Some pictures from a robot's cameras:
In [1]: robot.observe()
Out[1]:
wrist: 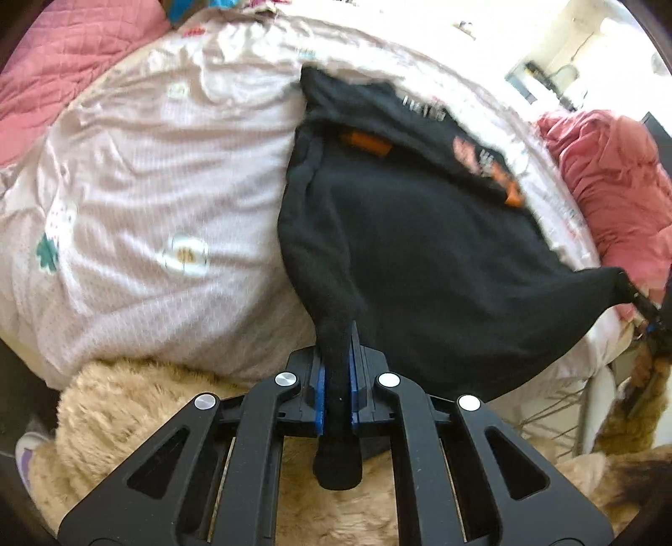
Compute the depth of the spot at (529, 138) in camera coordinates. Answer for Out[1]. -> roughly 631 mm
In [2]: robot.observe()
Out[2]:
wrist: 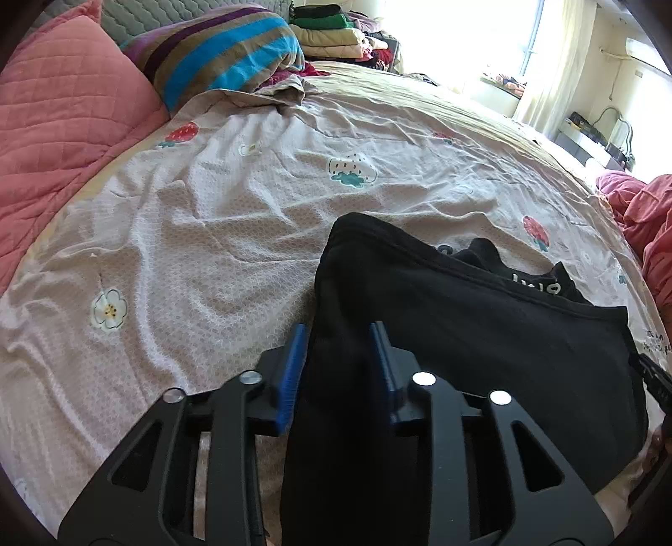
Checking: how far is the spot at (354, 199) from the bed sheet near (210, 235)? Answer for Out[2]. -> roughly 134 mm
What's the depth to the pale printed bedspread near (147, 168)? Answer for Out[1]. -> roughly 161 mm
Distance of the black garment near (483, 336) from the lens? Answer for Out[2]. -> roughly 136 mm
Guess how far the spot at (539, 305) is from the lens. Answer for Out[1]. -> roughly 175 mm
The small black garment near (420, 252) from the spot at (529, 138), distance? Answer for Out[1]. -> roughly 880 mm
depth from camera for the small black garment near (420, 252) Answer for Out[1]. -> roughly 189 mm
